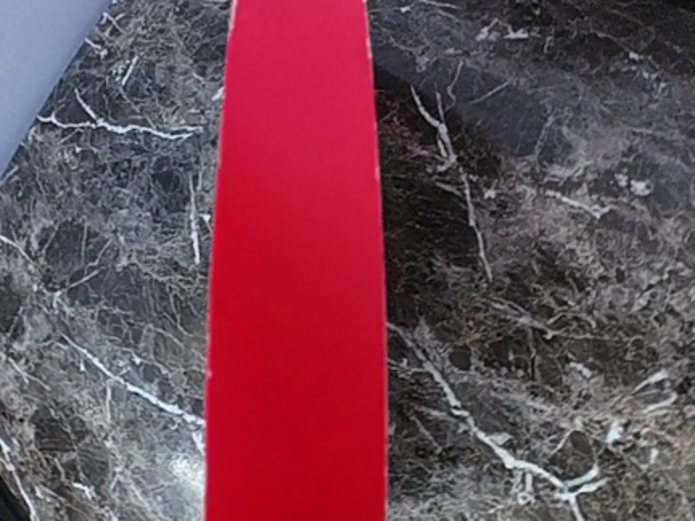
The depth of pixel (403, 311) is 38.3 centimetres.
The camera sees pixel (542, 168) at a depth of 37.6 centimetres.
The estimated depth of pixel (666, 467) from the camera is 29.3 centimetres.
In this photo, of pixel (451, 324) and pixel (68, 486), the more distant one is pixel (68, 486).
